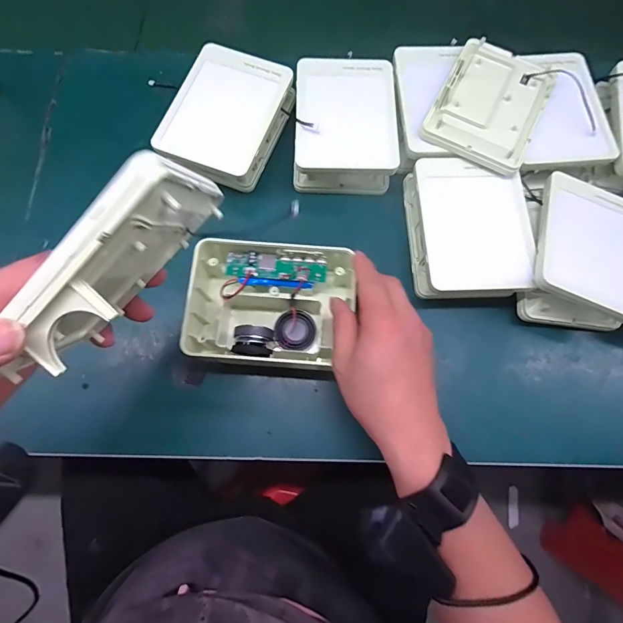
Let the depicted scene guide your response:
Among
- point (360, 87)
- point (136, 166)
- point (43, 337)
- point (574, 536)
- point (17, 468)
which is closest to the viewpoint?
point (136, 166)

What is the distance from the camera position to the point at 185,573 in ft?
1.126

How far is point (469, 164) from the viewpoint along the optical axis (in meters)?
0.366

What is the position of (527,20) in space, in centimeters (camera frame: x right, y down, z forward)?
(31.1, -41.9, 54.2)

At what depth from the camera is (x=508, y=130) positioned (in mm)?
353

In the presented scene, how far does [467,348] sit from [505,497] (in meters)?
0.863

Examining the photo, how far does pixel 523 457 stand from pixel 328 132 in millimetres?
354

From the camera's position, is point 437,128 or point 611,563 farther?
point 611,563

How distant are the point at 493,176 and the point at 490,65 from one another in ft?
0.380

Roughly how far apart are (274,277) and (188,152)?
0.169m

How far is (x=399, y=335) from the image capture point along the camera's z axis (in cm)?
26.4

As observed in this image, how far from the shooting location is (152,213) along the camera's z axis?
162 mm

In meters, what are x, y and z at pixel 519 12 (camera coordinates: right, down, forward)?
(0.301, -0.433, 0.545)

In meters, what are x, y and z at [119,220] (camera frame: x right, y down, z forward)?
(-0.077, -0.037, 0.152)

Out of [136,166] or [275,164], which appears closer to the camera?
[136,166]

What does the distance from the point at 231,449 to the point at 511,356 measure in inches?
10.82

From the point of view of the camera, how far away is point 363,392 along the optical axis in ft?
0.878

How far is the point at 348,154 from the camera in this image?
0.368 m

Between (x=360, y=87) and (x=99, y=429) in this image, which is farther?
(x=360, y=87)

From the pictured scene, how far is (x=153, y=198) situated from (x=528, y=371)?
35.1cm

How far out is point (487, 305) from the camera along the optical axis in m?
0.371

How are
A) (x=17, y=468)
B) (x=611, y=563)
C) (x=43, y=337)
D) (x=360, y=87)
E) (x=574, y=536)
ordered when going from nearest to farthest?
(x=43, y=337) → (x=17, y=468) → (x=360, y=87) → (x=611, y=563) → (x=574, y=536)

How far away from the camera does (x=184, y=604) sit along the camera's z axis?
29.7cm
